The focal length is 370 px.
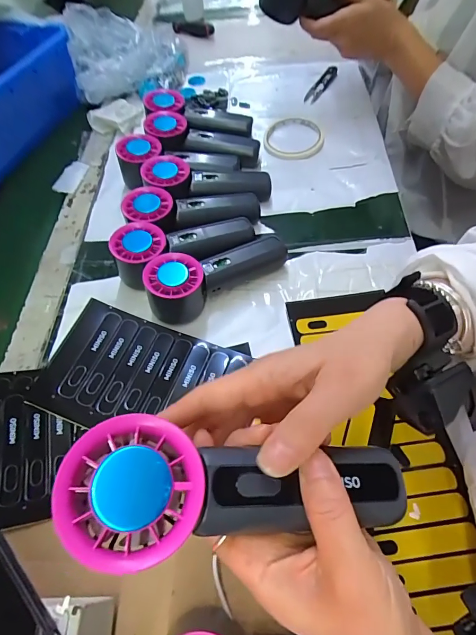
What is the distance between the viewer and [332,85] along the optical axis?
61.1cm

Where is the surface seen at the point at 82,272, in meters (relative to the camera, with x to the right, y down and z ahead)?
(-0.185, -0.053, 0.445)

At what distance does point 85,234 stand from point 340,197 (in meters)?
0.329

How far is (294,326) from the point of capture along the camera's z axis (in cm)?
38.2

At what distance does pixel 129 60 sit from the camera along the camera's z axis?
58.7 cm

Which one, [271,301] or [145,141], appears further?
[145,141]

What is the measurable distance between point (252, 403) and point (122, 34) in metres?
0.765

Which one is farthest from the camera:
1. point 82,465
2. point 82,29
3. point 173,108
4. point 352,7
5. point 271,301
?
point 82,29

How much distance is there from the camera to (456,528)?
0.906 feet

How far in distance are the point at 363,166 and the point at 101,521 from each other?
50.9 cm

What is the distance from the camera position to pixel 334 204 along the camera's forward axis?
47.4cm

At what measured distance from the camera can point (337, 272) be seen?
416mm

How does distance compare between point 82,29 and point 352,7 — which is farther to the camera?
point 82,29

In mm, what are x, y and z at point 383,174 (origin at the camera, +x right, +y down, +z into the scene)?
(193, -190, 494)

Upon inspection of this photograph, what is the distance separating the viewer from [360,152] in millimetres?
515

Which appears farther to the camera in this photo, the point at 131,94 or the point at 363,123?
the point at 131,94

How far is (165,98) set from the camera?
0.527 m

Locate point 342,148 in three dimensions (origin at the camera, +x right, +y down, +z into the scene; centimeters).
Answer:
(14.6, -23.7, 52.4)

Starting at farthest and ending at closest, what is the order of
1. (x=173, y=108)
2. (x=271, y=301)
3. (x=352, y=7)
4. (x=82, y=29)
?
(x=82, y=29) > (x=173, y=108) > (x=352, y=7) > (x=271, y=301)

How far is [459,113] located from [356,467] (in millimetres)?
473

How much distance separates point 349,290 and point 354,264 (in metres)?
0.038

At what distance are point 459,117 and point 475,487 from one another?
0.430m

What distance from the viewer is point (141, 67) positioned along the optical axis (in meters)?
0.597
